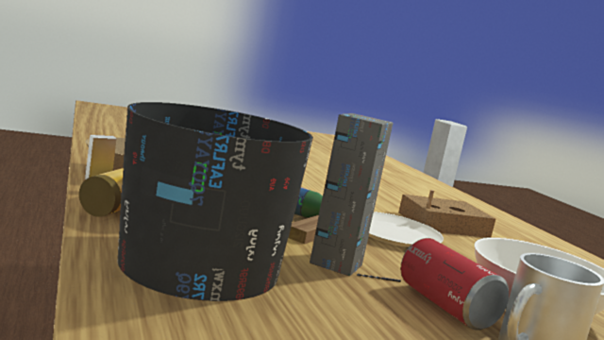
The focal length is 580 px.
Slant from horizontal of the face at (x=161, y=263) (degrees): 87
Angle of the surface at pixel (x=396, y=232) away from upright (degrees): 90
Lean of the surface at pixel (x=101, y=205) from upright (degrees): 0
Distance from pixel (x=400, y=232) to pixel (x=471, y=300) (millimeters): 342
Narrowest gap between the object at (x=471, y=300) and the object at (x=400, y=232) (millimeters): 120
